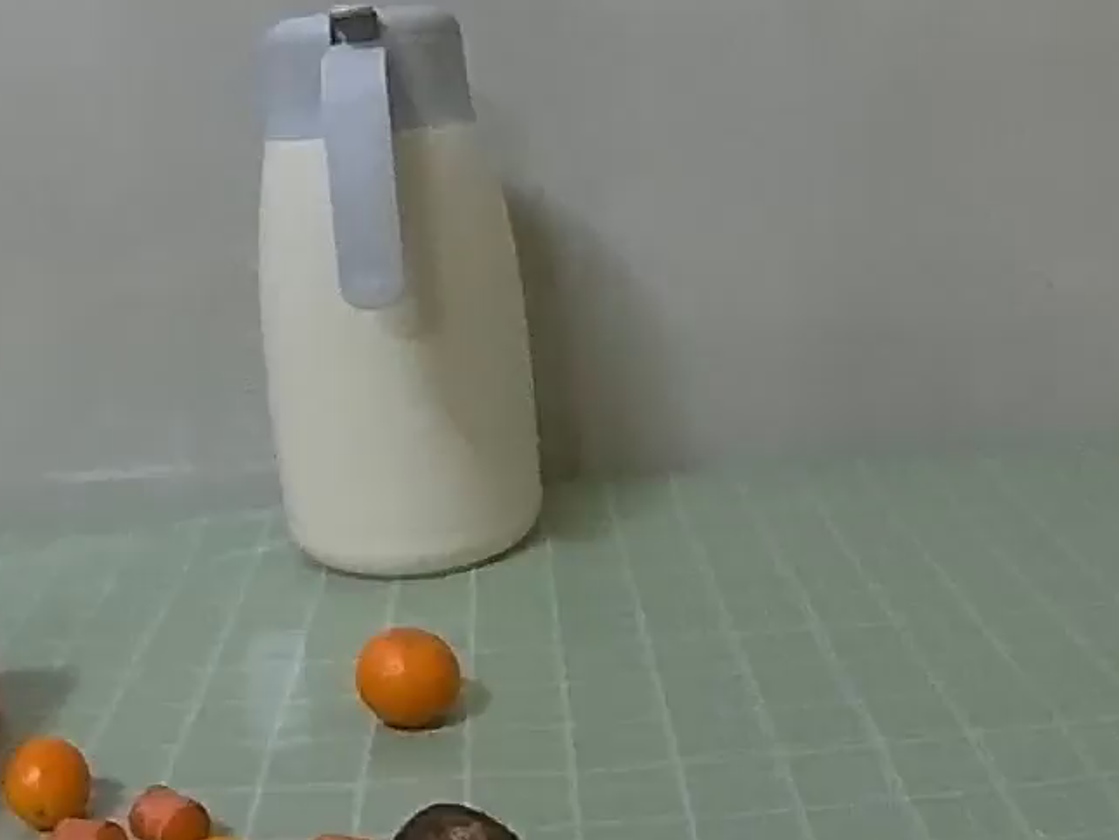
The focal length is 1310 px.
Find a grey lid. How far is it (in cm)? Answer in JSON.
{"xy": [424, 45], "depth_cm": 54.6}
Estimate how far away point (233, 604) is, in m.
0.620
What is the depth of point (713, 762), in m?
0.442
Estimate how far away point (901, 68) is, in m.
0.645
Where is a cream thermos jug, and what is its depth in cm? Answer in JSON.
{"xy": [386, 249], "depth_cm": 51.8}
